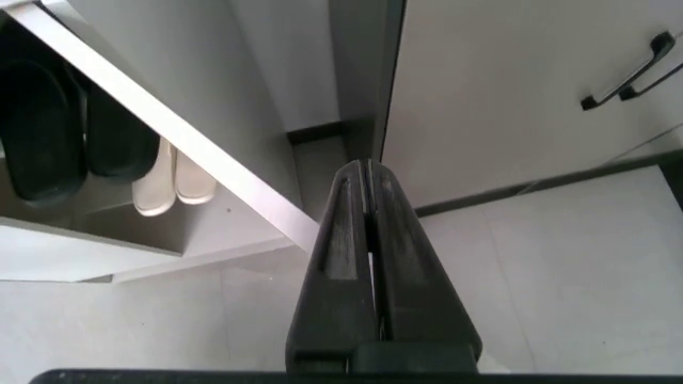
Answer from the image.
Q1. The black handle @ [633, 78] is how far from the camera (millimetres)?
A1. Its depth is about 328 mm.

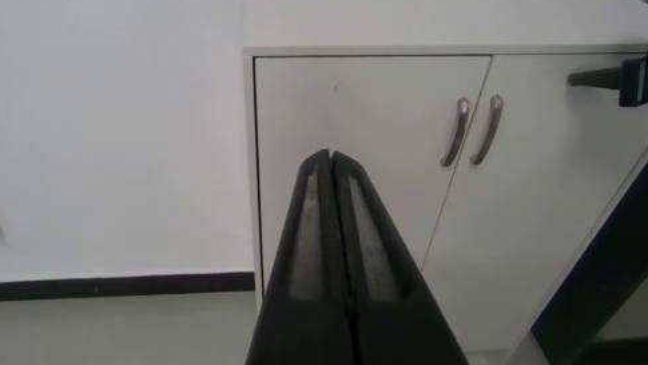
Q2. The cabinet @ [430, 6] is how far from the camera (millimetres)?
A2. Its depth is about 583 mm.

